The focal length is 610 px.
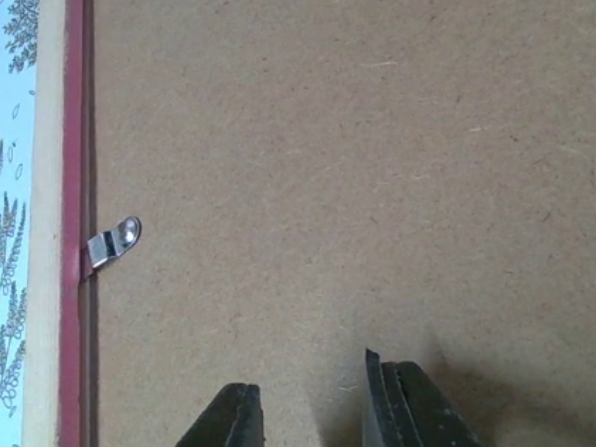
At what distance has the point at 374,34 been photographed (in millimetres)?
126

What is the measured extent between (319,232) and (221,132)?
3.9 centimetres

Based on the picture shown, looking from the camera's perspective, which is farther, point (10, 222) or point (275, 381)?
point (10, 222)

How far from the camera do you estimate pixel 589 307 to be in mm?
93

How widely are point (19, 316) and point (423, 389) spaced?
0.471ft

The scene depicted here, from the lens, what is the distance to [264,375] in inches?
5.05

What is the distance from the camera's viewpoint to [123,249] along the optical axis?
15.8 cm

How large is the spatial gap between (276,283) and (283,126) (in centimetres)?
3.5

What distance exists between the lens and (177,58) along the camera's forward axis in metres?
0.159

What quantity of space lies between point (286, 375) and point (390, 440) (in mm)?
56

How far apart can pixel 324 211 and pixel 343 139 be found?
1.5 centimetres

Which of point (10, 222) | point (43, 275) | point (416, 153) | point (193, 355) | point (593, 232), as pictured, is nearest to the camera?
point (593, 232)

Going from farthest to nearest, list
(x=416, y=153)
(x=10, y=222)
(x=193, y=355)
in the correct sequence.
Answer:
(x=10, y=222)
(x=193, y=355)
(x=416, y=153)

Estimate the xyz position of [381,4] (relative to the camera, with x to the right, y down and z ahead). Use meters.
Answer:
(0.018, -0.046, 0.126)

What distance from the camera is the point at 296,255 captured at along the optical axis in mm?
128

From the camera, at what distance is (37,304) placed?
0.168m

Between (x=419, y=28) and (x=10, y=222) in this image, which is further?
(x=10, y=222)

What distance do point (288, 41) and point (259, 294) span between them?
58mm

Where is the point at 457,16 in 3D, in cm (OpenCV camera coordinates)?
(3.1, -4.0, 11.6)

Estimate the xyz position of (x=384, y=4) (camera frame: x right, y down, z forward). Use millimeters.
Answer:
(18, -46, 126)

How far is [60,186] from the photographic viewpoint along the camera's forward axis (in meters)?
0.169

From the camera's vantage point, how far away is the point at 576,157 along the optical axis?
0.099 meters
